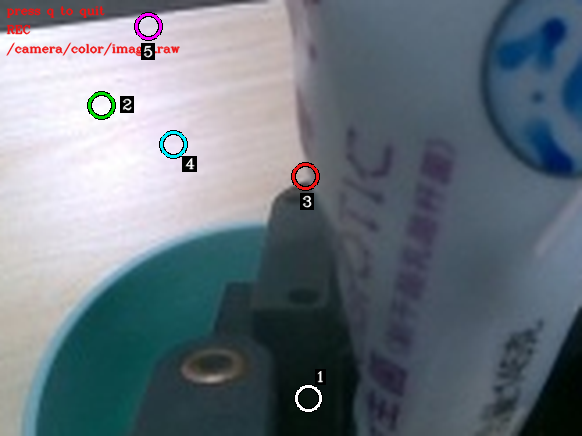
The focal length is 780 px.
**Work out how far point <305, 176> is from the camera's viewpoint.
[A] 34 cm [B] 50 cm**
A

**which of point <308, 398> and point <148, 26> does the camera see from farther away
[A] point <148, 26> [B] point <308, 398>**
A

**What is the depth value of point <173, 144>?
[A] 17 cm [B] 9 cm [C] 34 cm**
C

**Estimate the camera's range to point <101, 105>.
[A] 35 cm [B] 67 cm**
A

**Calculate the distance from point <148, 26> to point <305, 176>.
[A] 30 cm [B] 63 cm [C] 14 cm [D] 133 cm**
C

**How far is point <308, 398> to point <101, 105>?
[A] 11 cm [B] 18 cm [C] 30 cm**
C

